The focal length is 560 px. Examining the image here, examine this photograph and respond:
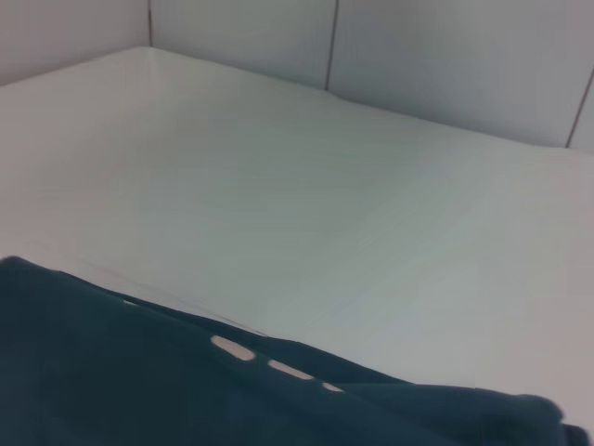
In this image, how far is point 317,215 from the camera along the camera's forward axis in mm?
611

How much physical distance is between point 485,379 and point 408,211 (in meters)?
0.250

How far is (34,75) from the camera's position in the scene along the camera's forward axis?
91.0 centimetres

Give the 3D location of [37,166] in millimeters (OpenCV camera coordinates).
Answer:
(-303, -66, 649)

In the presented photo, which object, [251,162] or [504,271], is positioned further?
[251,162]

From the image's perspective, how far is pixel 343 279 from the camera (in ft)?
1.690

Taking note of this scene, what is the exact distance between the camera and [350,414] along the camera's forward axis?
0.373 meters

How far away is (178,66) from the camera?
1.017 m

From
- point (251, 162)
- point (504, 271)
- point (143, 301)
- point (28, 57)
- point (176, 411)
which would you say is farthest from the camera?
point (28, 57)

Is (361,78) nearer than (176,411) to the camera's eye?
No

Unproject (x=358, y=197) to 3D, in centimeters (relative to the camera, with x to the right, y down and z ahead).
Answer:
(6.5, -3.2, 65.3)

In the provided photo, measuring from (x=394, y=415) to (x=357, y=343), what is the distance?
0.253 feet

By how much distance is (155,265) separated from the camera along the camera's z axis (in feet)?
1.670

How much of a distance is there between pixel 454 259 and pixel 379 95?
1.442 ft

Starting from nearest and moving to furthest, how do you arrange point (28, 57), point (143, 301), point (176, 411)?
point (176, 411) < point (143, 301) < point (28, 57)

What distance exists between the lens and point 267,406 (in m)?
0.383

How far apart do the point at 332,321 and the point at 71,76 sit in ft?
2.234

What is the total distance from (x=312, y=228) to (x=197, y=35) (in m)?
0.609

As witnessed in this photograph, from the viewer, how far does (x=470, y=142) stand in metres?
0.832

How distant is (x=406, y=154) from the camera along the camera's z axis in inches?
30.42

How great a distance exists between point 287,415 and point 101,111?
1.913 ft

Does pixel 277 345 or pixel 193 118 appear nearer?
pixel 277 345

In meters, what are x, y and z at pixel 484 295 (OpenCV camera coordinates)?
(0.165, 0.064, 0.514)
